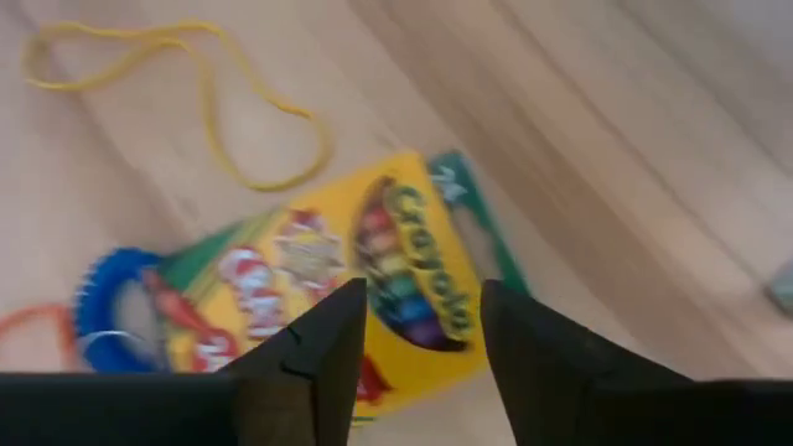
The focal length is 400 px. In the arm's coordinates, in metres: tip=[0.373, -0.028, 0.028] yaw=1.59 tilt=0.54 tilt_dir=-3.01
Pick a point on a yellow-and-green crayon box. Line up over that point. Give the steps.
Yellow-and-green crayon box: at (392, 245)
Where the gripper would land: (431, 293)
Error right in the image ≈ -0.012 m
Error up in the image ≈ 0.013 m
Image right, in the arm's axes = (cos(yaw), sin(yaw)) = (cos(1.59), sin(1.59)) = (-0.019, 1.000)
Image up, in the arm's axes = (-sin(yaw), cos(yaw)) = (-1.000, -0.019)
Move = error right · image right + error up · image up = -0.012 · (-0.019, 1.000) + 0.013 · (-1.000, -0.019) = (-0.013, -0.012) m
New position = tip + move = (0.373, -0.028) + (-0.013, -0.012) = (0.360, -0.040) m
Length of the move = √((-0.013)² + (-0.012)²) = 0.018 m
Lined up to begin with (within 0.02 m)? 0.018 < 0.02, so yes
